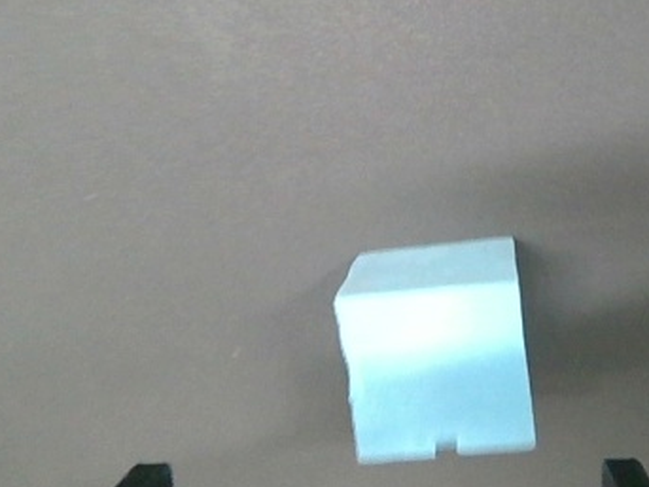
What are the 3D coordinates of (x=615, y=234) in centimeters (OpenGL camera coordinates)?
(11.2, 0.4, -27.0)

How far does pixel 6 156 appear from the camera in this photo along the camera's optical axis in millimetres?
315

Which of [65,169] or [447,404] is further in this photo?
[65,169]

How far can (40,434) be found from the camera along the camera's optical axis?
340mm

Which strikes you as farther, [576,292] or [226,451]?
[226,451]

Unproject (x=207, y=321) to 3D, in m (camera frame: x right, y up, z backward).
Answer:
(-0.047, -0.032, -0.313)

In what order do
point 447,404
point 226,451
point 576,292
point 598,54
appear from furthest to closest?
point 226,451, point 576,292, point 598,54, point 447,404

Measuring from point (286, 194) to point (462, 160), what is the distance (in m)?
0.070

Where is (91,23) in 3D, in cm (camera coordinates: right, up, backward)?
(-8.8, 8.5, -29.6)

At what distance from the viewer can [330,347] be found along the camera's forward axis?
0.304 meters

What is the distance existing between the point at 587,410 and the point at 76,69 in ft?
0.799

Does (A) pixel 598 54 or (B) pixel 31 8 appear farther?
(B) pixel 31 8

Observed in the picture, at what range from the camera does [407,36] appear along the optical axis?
27.1cm

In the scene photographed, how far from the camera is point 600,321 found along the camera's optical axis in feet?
0.913

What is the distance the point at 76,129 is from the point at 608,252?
0.705 ft

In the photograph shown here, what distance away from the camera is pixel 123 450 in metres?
0.334

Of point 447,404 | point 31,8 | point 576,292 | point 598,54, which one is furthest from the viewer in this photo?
point 31,8

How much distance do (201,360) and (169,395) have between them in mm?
22

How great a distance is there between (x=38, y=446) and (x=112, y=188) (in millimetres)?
122

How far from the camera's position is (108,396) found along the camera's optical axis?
1.083 feet

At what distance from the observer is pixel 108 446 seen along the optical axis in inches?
13.19

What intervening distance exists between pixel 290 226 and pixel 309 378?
0.064 meters

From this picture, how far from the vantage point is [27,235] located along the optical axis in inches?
12.64
